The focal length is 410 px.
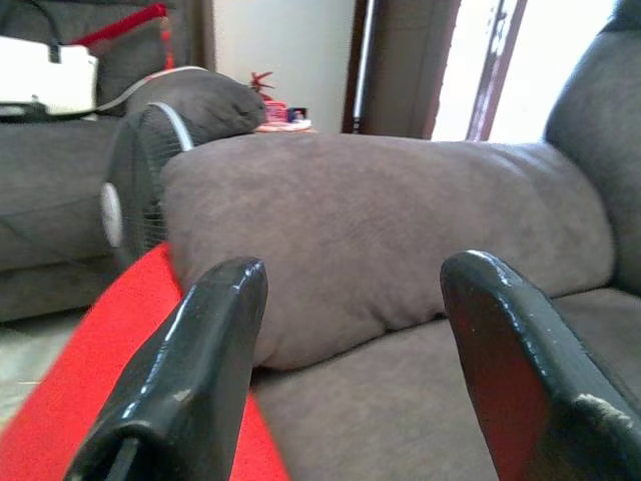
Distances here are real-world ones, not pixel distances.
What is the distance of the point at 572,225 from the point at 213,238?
1.483ft

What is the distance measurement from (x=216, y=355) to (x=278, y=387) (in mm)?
298

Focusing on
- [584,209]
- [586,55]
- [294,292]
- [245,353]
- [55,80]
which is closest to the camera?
[245,353]

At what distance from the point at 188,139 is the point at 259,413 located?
413 mm

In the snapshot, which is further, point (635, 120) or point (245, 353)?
point (635, 120)

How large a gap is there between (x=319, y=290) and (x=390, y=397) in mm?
102

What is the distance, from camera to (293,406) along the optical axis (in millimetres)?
321

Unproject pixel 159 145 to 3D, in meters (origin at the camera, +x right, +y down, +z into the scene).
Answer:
(-0.237, -0.131, 0.597)

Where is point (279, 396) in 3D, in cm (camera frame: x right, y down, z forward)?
(-3.3, 13.3, 33.1)

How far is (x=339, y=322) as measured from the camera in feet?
1.16

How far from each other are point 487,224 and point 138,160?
529 millimetres

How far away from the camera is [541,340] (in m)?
0.06

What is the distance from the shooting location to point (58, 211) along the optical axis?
2.599 ft

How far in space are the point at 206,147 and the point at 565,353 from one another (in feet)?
1.36

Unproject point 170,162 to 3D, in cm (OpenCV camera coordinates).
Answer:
(-16.4, -7.8, 44.2)

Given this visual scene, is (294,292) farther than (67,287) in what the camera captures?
No

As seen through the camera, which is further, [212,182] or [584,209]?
[584,209]

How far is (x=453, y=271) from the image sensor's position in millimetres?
98

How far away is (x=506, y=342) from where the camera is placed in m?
0.07

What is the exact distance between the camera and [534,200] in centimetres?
51.1

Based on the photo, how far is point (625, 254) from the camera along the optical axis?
53.3 centimetres

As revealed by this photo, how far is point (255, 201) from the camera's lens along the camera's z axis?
1.184 ft

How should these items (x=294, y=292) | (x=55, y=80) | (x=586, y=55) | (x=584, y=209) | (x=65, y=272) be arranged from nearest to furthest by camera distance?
(x=294, y=292) → (x=584, y=209) → (x=586, y=55) → (x=65, y=272) → (x=55, y=80)
